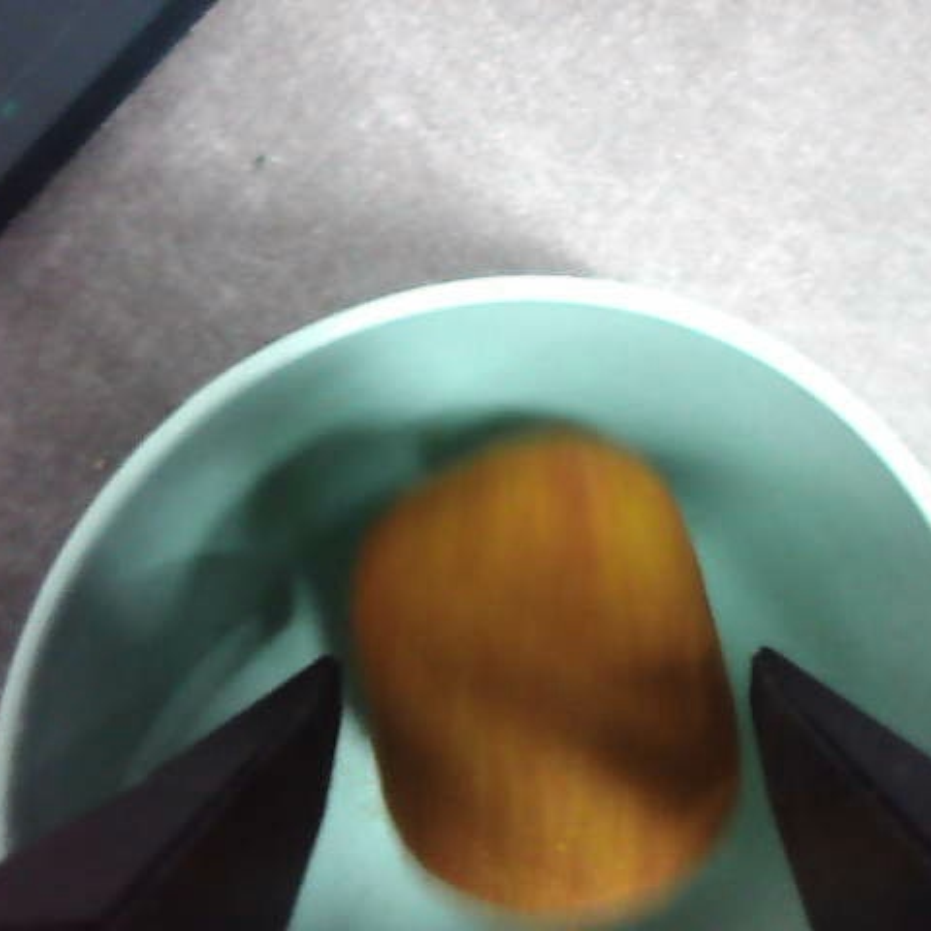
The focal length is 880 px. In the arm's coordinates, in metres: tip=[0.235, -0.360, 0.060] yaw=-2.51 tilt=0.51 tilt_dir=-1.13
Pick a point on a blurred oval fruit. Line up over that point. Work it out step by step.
Blurred oval fruit: pixel (540, 670)
Going straight down, the gripper lands at: (557, 678)
Offset right in the image ~ -0.004 m
Offset up in the image ~ 0.003 m
Image right, in the arm's axes = (cos(yaw), sin(yaw)) = (cos(-2.51), sin(-2.51)) = (-0.807, -0.590)
Image up, in the arm's axes = (-sin(yaw), cos(yaw)) = (0.590, -0.807)
Move = offset right * image right + offset up * image up = -0.004 * (-0.807, -0.590) + 0.003 * (0.590, -0.807) = (0.005, 0.000) m
New position = tip + move = (0.235, -0.360) + (0.005, 0.000) = (0.240, -0.360) m
Distance to move = sqrt(0.005**2 + 0.000**2) = 0.005 m
Lined up to begin with (within 0.02 m)? 0.005 < 0.02, so yes
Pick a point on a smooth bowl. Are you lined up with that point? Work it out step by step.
Smooth bowl: pixel (846, 485)
Going straight down, the gripper lands at: (557, 678)
Offset right in the image ~ 0.038 m
Offset up in the image ~ 0.027 m
Image right, in the arm's axes = (cos(yaw), sin(yaw)) = (cos(-2.51), sin(-2.51)) = (-0.807, -0.590)
Image up, in the arm's axes = (-sin(yaw), cos(yaw)) = (0.590, -0.807)
Move = offset right * image right + offset up * image up = 0.038 * (-0.807, -0.590) + 0.027 * (0.590, -0.807) = (-0.015, -0.044) m
New position = tip + move = (0.235, -0.360) + (-0.015, -0.044) = (0.220, -0.404) m
Distance to move = sqrt((-0.015)**2 + (-0.044)**2) = 0.046 m
Lined up (within 0.02 m)? 0.046 >= 0.02, so no
